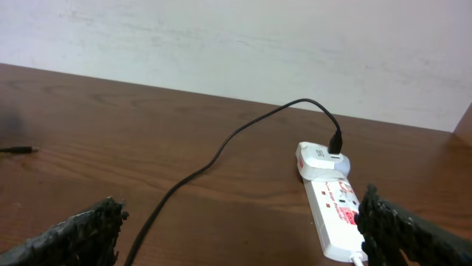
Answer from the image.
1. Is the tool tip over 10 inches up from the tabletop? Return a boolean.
false
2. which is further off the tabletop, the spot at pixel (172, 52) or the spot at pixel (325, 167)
spot at pixel (172, 52)
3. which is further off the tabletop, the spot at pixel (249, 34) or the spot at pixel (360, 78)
spot at pixel (249, 34)
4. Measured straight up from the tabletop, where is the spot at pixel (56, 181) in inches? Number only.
0.0
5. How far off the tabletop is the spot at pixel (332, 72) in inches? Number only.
3.8
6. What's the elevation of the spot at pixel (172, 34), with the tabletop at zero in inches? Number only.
5.3
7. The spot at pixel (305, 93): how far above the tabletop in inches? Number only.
1.4
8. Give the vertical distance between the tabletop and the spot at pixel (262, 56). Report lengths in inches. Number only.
4.4
